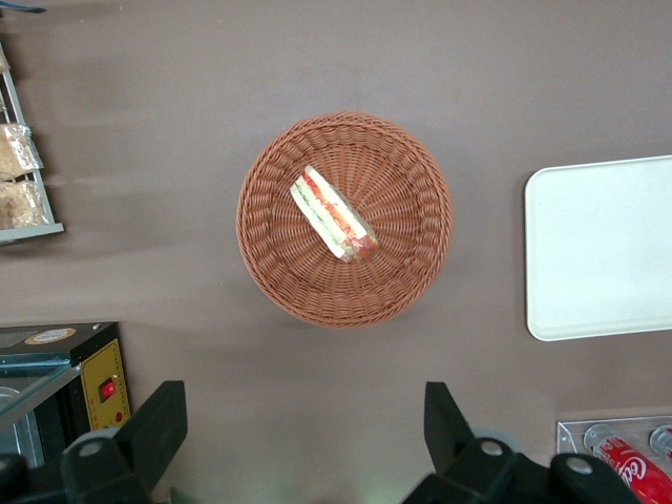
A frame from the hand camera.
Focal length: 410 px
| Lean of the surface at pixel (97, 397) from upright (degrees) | 1° |
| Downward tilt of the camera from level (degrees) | 80° |
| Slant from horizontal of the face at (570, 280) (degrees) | 0° |
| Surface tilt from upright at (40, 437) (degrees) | 70° |
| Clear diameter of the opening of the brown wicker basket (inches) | 10.8 inches |
